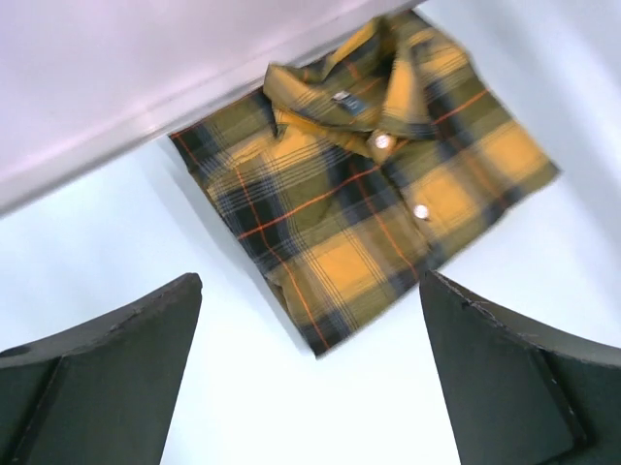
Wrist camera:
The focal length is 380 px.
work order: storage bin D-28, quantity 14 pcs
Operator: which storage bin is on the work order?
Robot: bin D-28
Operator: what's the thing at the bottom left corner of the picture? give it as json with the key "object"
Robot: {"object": "black gripper finger"}
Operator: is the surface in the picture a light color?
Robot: yes, it's whitish
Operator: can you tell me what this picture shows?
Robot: a folded plaid shirt in mustard and dark tones lies on a white surface, with two black gripper fingers reaching in from the bottom.
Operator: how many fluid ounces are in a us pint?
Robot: 16 fluid ounces
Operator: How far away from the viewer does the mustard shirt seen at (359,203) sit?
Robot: around 352mm
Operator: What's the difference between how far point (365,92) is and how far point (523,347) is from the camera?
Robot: around 303mm
